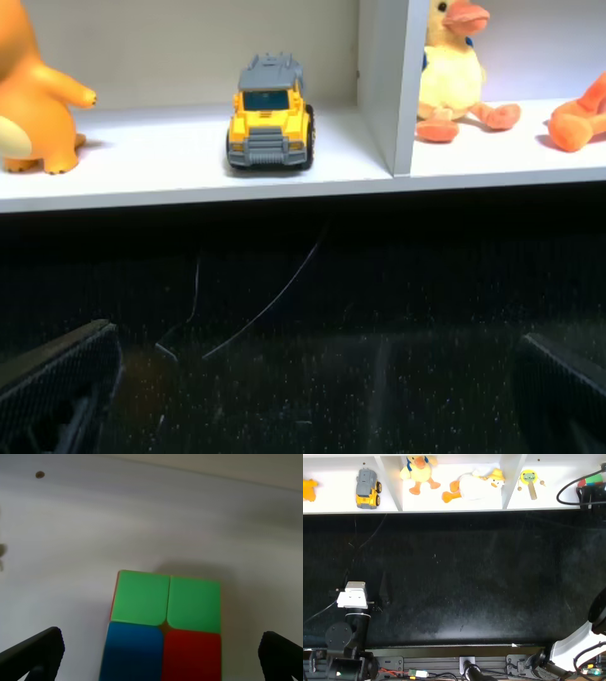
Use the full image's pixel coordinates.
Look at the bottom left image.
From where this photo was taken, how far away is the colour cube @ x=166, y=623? 9 centimetres
